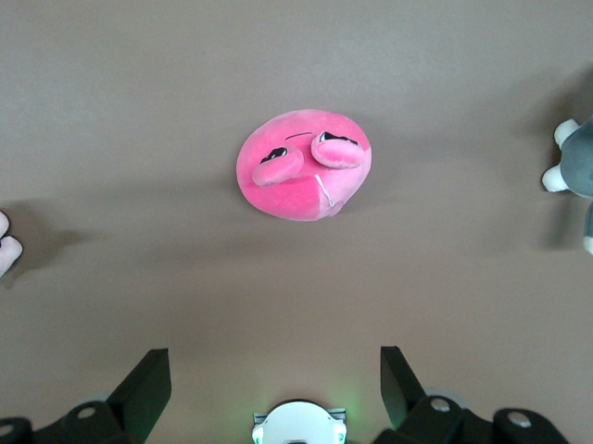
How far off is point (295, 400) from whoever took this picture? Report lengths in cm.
70.8 cm
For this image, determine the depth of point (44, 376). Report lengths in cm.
69.5 cm
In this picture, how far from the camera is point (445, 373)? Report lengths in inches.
27.1 in
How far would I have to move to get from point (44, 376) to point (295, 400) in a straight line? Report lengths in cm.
49.4 cm
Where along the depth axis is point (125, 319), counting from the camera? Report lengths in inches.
26.0 in
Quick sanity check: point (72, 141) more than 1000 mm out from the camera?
Nope
